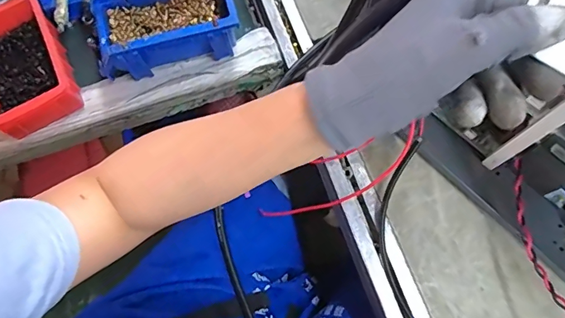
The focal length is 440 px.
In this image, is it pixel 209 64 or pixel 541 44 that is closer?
pixel 541 44

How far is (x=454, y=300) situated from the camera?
0.439 meters

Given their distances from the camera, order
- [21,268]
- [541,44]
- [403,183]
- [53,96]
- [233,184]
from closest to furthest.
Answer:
[541,44], [21,268], [233,184], [53,96], [403,183]

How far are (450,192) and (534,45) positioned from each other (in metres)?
0.276

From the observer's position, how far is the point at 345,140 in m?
0.268

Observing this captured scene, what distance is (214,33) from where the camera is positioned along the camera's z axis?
0.439 meters

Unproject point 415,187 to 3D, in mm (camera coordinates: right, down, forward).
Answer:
(141, 29, 475)

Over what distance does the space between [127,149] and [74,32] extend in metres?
0.272

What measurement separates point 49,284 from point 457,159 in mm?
412

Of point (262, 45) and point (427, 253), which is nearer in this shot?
point (427, 253)

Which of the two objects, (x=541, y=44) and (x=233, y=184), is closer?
(x=541, y=44)

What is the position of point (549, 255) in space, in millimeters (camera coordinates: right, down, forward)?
(261, 93, 450)

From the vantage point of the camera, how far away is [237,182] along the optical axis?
0.315 meters

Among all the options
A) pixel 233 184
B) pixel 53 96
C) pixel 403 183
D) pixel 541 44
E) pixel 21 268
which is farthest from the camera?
pixel 403 183

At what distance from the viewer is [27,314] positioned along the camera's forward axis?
25.4 cm

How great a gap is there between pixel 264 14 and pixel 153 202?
30.9 cm

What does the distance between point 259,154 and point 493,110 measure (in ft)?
0.462

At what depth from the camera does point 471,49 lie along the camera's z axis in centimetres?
21.5

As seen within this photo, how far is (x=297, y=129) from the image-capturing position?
0.883 feet

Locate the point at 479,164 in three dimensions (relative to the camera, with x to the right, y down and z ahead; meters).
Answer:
(0.212, 0.005, 0.483)

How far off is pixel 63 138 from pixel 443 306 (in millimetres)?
437

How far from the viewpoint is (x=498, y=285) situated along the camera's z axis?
0.444 m

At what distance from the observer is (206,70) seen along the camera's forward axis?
0.496 meters
